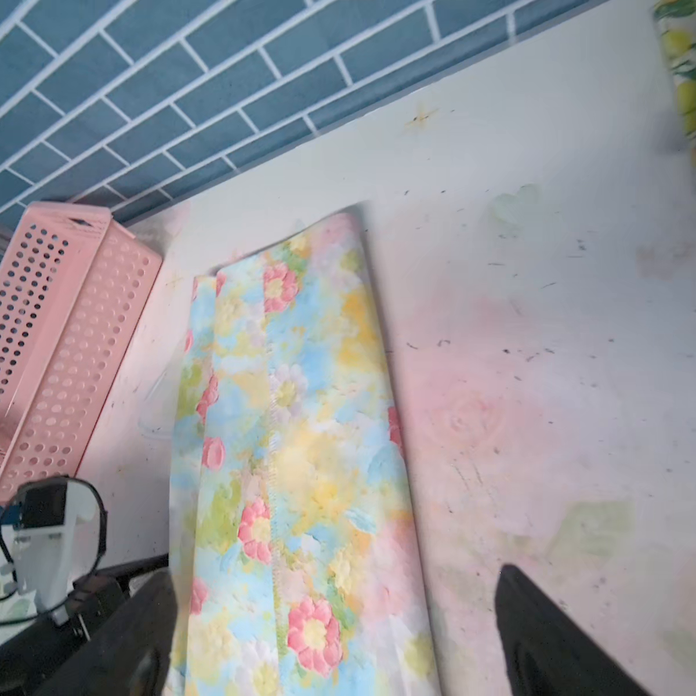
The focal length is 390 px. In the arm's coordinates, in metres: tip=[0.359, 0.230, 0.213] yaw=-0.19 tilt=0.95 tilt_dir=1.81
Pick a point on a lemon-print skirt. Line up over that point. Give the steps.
Lemon-print skirt: at (686, 60)
Going straight down, the gripper lands at: (481, 545)
Error right in the picture ≈ 0.177 m
Error up in the picture ≈ 0.292 m
Picture right, in the arm's axes = (cos(yaw), sin(yaw)) = (cos(-0.19), sin(-0.19)) = (0.982, -0.189)
Picture up, in the arm's axes = (-sin(yaw), cos(yaw)) = (0.189, 0.982)
Move = error right · picture right + error up · picture up = 0.177 · (0.982, -0.189) + 0.292 · (0.189, 0.982) = (0.229, 0.253) m
Target = tip + move = (0.359, 0.230) + (0.229, 0.253) = (0.588, 0.483) m
Length of the move = √(0.229² + 0.253²) = 0.341 m
Lined up before moving (within 0.02 m)? 0.341 ≥ 0.02, so no
